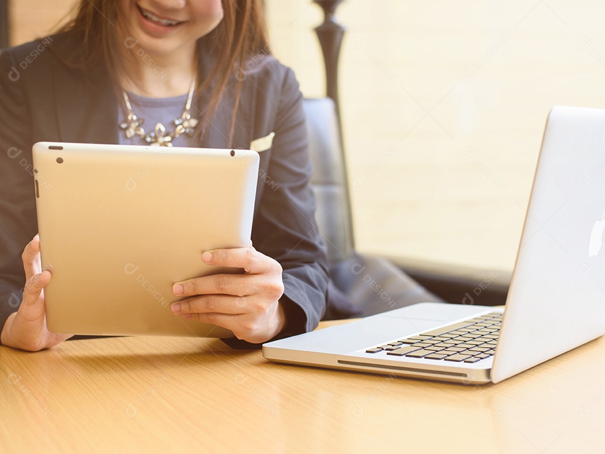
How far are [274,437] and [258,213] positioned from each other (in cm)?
77

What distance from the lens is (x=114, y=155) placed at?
0.67 m

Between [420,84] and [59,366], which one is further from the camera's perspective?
[420,84]

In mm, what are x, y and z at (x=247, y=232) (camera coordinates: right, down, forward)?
(-62, 6, 720)

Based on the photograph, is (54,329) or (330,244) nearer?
(54,329)

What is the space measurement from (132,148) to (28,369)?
293 millimetres

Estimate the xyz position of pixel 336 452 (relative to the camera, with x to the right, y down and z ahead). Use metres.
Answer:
(0.03, 0.17, 0.48)

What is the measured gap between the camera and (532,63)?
2.56 m

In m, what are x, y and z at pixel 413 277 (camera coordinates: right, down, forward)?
(0.28, 0.13, 1.63)

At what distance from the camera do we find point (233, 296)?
778 mm

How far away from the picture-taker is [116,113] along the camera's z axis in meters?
1.21

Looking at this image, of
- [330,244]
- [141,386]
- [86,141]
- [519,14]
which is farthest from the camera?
[519,14]

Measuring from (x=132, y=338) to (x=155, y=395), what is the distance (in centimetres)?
30

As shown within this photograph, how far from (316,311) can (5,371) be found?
433mm

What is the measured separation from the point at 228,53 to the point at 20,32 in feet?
4.37

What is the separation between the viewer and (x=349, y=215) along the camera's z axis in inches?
70.9

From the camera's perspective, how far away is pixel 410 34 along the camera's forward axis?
110 inches

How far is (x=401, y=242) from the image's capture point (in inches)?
115

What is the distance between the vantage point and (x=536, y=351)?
0.66 m

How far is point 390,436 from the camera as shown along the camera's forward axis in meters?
0.51

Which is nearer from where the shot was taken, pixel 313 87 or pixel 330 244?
pixel 330 244

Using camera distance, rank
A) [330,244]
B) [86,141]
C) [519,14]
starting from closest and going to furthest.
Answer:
[86,141], [330,244], [519,14]

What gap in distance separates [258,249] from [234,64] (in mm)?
394
